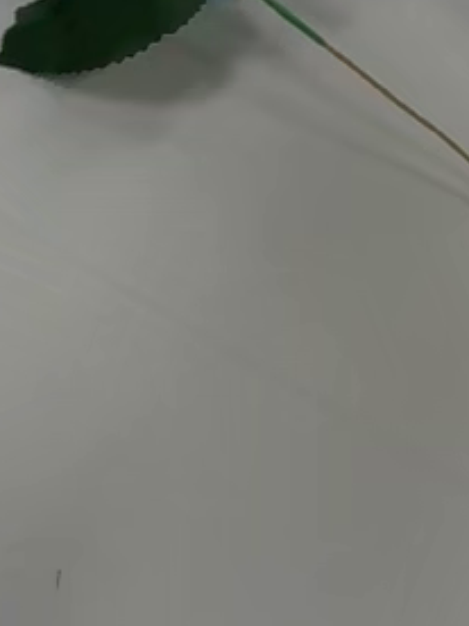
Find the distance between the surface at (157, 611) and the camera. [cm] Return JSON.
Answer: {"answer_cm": 26.6}
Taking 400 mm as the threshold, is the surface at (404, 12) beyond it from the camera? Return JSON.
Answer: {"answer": true}
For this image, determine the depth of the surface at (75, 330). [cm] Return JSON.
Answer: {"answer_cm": 32.4}
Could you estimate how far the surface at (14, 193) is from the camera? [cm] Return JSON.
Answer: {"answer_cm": 35.9}
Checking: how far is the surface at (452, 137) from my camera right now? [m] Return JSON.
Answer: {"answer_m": 0.503}
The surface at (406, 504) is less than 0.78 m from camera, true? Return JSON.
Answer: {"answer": true}
